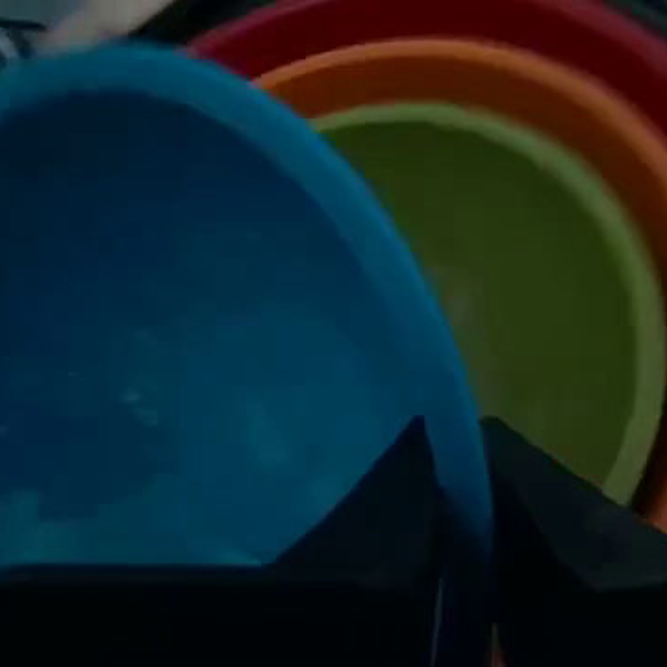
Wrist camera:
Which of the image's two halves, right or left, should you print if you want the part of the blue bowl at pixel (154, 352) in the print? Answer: left
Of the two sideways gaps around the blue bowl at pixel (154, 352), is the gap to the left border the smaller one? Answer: yes
